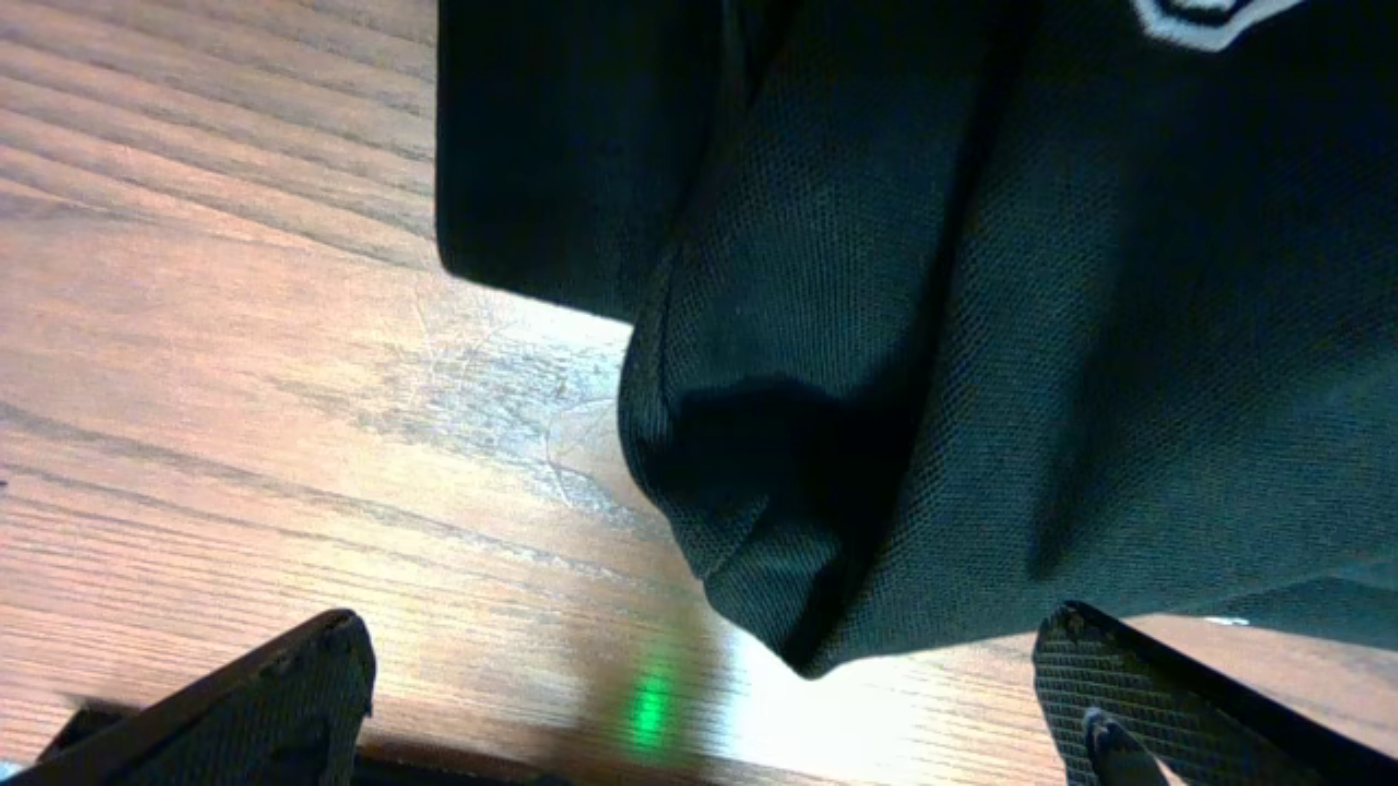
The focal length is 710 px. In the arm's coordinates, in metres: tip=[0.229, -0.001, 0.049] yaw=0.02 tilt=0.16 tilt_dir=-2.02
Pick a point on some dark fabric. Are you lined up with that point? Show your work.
Dark fabric: pixel (1012, 280)
Going straight down, the gripper lands at: (715, 457)
Offset right in the image ~ 0.046 m
Offset up in the image ~ 0.034 m
Image right, in the arm's axes = (cos(yaw), sin(yaw)) = (cos(0.02), sin(0.02)) = (1.000, 0.020)
Image up, in the arm's axes = (-sin(yaw), cos(yaw)) = (-0.020, 1.000)
Move = offset right * image right + offset up * image up = 0.046 * (1.000, 0.020) + 0.034 * (-0.020, 1.000) = (0.045, 0.035) m
Target = tip + move = (0.229, -0.001) + (0.045, 0.035) = (0.274, 0.034) m
Distance to move = sqrt(0.045**2 + 0.035**2) = 0.057 m
Lined up (within 0.02 m)? 0.057 >= 0.02, so no
